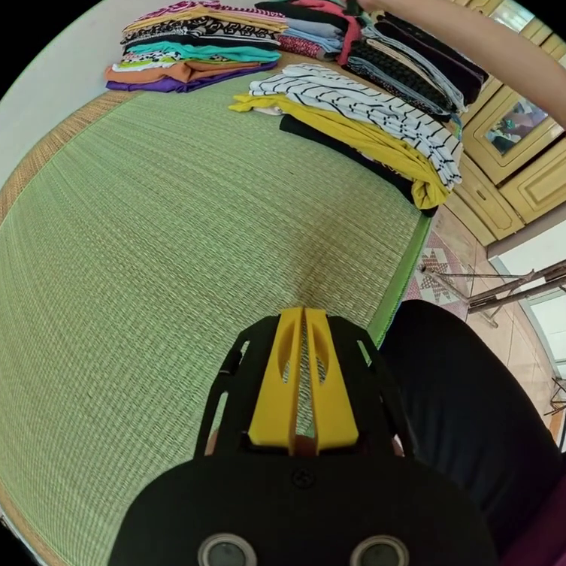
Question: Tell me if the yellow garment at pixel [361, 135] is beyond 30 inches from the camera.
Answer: No.

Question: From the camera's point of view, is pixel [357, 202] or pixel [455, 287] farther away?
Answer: Pixel [455, 287].

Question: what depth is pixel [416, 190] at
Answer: 14.5 inches.

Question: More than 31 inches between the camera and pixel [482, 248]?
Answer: Yes.

